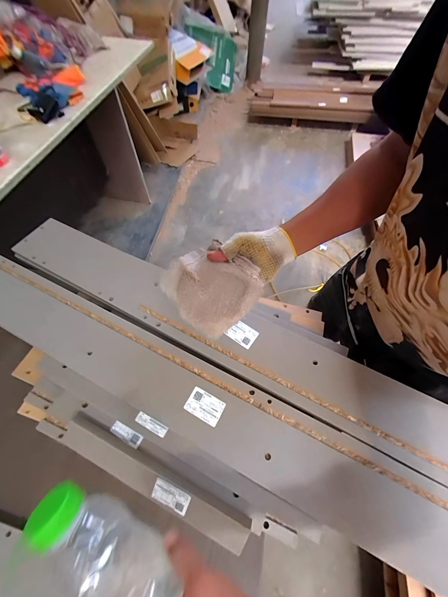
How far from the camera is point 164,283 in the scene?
0.434m

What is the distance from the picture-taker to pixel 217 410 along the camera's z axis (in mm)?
401

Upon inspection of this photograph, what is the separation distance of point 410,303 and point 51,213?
5.688ft

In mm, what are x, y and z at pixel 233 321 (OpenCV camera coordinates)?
(17, 39, 414)

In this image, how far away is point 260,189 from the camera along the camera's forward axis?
5.746ft

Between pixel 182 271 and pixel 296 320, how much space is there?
12.09 inches

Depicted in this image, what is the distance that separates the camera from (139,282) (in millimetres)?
521

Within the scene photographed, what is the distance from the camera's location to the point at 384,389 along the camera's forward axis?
1.376 feet

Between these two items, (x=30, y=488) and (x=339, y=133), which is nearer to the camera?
(x=30, y=488)

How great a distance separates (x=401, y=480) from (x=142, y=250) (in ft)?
4.735

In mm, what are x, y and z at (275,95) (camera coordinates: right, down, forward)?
(450, -1776, 2123)

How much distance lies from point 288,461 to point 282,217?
1494mm

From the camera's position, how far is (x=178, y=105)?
2.025m

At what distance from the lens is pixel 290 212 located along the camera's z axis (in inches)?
63.90

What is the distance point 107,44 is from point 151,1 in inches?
54.19

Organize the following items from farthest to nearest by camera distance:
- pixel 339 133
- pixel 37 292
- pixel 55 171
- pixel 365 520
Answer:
1. pixel 339 133
2. pixel 55 171
3. pixel 37 292
4. pixel 365 520

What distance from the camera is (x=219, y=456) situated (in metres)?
0.372

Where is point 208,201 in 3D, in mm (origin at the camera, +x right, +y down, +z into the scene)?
(-110, -707, 1775)

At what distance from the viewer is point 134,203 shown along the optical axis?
5.491 ft

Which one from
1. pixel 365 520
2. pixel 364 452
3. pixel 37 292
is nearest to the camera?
pixel 365 520

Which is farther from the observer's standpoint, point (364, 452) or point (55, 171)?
point (55, 171)

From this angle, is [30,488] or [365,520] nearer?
[365,520]

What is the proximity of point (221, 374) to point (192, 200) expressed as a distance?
160.0 cm
